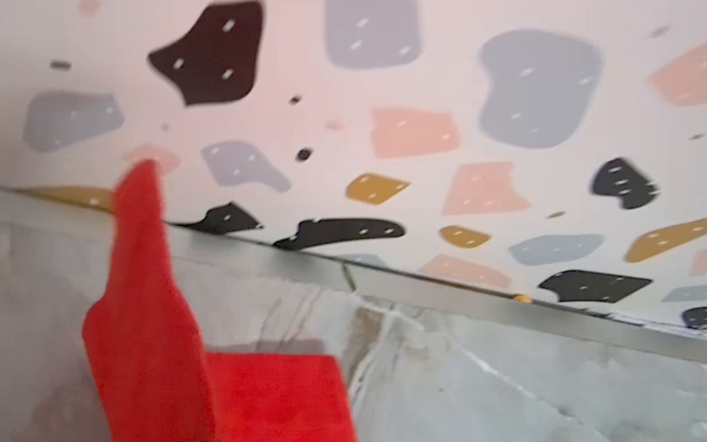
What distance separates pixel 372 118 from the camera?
0.642 feet

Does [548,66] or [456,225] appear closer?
[548,66]

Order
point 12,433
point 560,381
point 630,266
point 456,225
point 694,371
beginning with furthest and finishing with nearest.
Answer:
point 694,371 > point 630,266 > point 560,381 > point 456,225 > point 12,433

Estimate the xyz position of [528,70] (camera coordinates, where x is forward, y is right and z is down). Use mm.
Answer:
(187, 51, -44)

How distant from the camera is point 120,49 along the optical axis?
146 millimetres

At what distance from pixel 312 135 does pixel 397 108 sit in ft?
0.095

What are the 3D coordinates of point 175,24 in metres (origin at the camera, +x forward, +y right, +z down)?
(0.142, -0.048, -0.049)

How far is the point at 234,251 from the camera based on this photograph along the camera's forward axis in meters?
0.228

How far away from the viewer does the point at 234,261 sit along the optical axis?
0.224 metres

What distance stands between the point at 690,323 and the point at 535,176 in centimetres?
20.7

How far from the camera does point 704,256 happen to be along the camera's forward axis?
321 mm

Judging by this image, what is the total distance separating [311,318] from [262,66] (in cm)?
10.1

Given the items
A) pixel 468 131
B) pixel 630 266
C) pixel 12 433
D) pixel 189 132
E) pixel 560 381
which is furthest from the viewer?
pixel 630 266

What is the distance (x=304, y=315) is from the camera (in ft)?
0.745

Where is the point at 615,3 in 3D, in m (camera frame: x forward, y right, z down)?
(0.168, 0.067, -0.055)

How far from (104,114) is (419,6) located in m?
0.099

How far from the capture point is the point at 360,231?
26.0cm

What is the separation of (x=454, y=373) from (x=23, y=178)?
0.612 ft

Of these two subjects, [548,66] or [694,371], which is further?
[694,371]

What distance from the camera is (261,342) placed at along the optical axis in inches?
8.31

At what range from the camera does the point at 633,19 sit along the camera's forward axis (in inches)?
6.87

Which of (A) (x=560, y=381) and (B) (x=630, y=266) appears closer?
(A) (x=560, y=381)

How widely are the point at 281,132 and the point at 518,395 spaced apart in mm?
155
